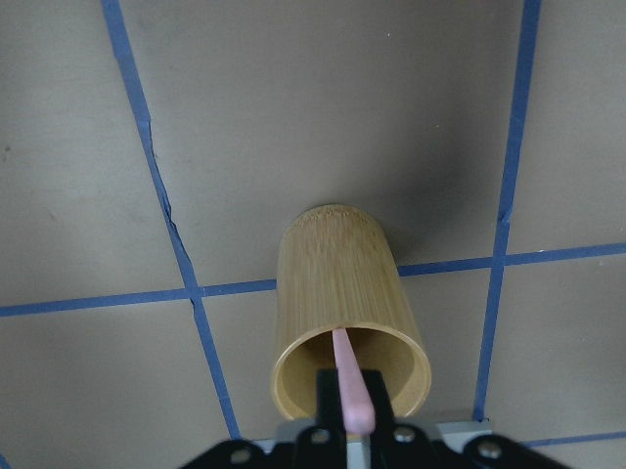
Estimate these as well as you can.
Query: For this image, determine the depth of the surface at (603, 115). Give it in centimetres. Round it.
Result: I'd say 29 centimetres.
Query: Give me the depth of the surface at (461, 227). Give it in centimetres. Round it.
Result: Approximately 33 centimetres.
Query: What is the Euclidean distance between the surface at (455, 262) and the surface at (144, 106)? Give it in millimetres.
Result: Around 245 millimetres.
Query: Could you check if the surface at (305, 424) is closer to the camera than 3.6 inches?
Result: no
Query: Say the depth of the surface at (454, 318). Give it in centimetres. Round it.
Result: 38 centimetres, roughly.
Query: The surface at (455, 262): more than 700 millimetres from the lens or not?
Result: no
